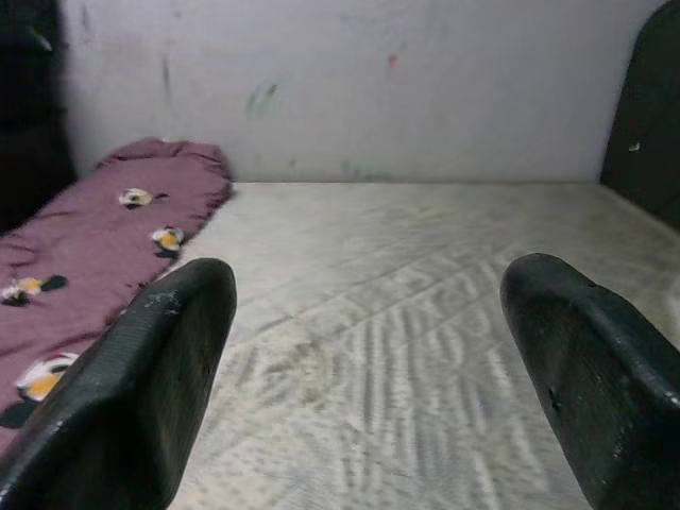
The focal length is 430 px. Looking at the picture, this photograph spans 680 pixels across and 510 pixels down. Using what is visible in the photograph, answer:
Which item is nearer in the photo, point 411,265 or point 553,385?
point 553,385

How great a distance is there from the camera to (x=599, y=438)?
0.221 feet

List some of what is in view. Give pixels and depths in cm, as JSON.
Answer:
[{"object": "mattress", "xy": [362, 277], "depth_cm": 87.7}]

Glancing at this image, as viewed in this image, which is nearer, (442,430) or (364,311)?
(442,430)

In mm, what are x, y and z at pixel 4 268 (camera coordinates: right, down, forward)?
(-708, 33, 900)

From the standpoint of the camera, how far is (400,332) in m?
0.722

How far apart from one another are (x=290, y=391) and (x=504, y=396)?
295 millimetres

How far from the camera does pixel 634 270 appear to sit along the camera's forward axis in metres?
0.894

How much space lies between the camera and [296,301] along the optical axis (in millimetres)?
805

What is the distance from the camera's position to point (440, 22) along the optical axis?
3.978ft

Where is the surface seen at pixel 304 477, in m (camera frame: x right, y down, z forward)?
(-0.045, 0.255, 0.489)

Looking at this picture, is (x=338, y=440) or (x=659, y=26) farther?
(x=659, y=26)

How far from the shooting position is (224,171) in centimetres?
137.8

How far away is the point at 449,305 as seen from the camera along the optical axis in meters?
0.791

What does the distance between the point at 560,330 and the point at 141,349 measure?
7.0 cm

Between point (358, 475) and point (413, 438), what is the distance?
85 millimetres

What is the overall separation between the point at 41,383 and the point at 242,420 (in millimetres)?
295

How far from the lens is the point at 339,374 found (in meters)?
0.636
